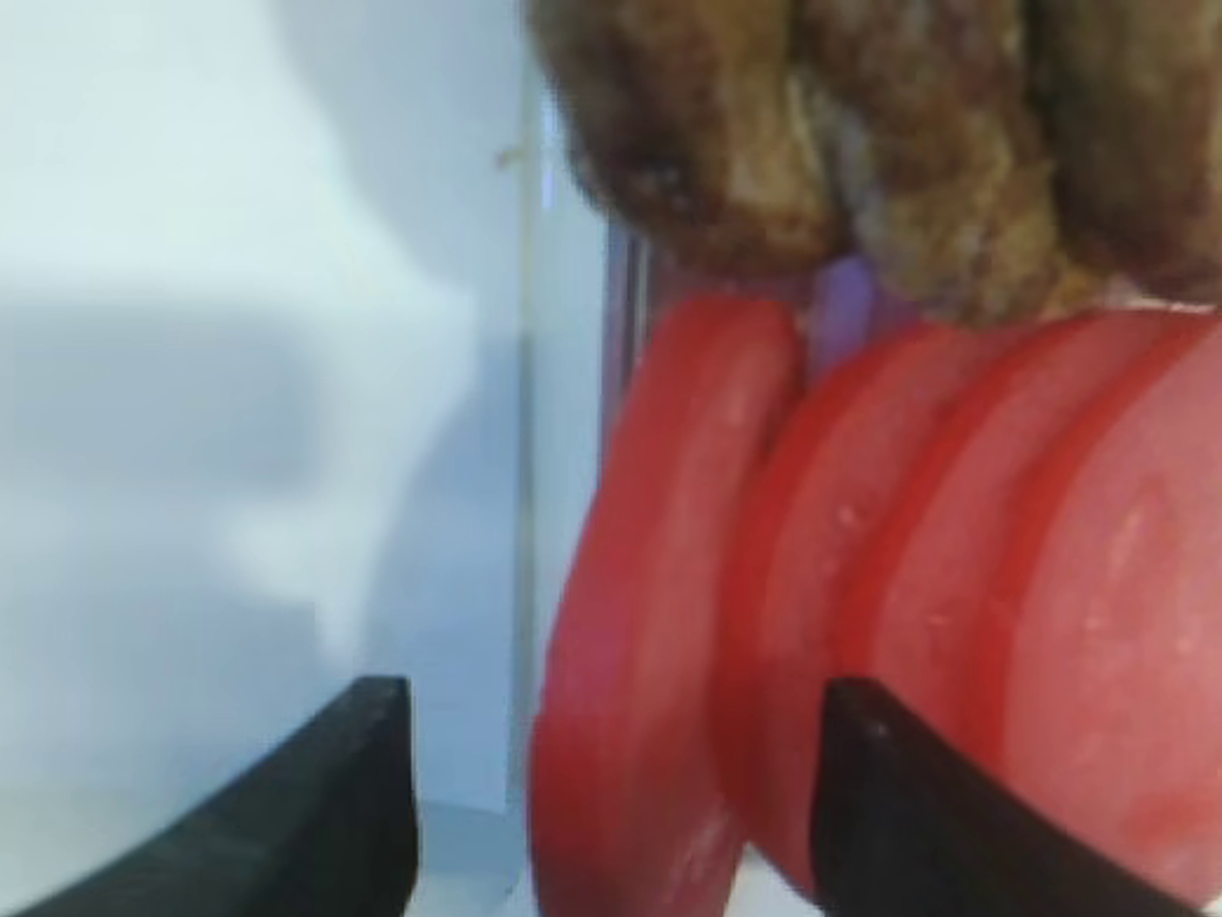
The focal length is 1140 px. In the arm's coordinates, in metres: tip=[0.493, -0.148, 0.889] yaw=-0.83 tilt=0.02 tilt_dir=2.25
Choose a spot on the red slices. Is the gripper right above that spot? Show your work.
Red slices: at (652, 683)
Spot straight below the gripper: (620, 847)
Offset right in the picture ~ 0.002 m
Offset up in the picture ~ 0.023 m
Picture right, in the arm's axes = (cos(yaw), sin(yaw)) = (cos(-0.83), sin(-0.83)) = (0.675, -0.738)
Picture up, in the arm's axes = (-sin(yaw), cos(yaw)) = (0.738, 0.675)
Move = offset right * picture right + offset up * picture up = 0.002 * (0.675, -0.738) + 0.023 * (0.738, 0.675) = (0.018, 0.014) m
New position = tip + move = (0.493, -0.148) + (0.018, 0.014) = (0.511, -0.134) m
Distance to move = sqrt(0.018**2 + 0.014**2) = 0.023 m
Lined up (within 0.02 m)? 0.023 >= 0.02, so no
